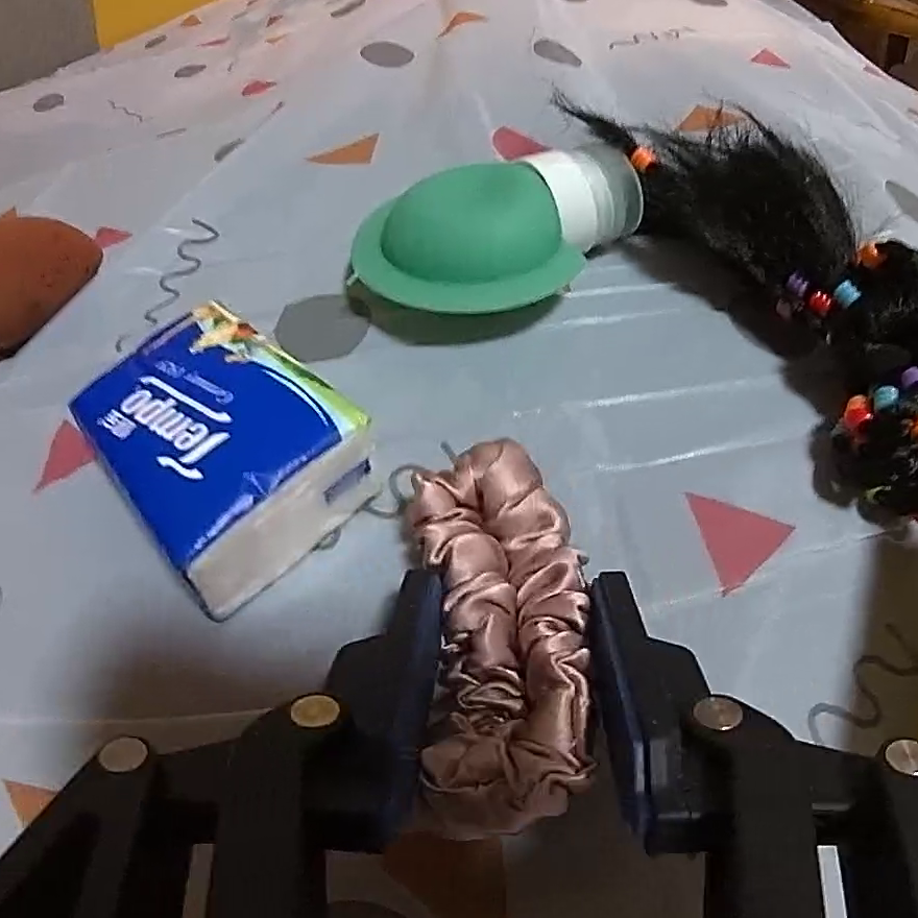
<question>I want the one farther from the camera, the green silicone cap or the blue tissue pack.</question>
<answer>the green silicone cap</answer>
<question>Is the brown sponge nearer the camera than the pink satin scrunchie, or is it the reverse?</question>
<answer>the pink satin scrunchie</answer>
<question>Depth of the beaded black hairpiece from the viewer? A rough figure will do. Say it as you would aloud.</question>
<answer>six inches</answer>
